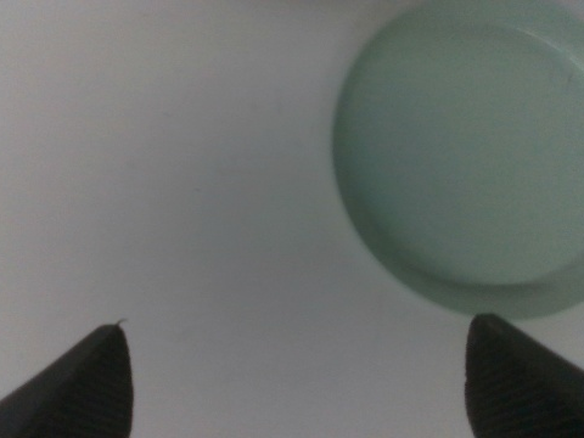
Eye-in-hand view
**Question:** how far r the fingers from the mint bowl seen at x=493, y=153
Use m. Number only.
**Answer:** 0.228

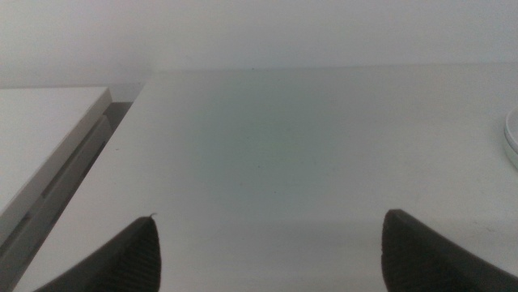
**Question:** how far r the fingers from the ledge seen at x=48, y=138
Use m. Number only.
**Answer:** 0.441

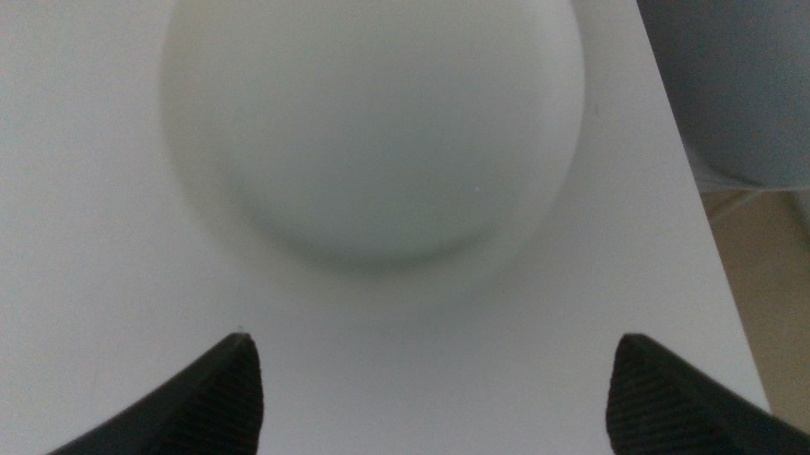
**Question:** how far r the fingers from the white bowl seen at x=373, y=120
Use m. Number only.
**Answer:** 0.163

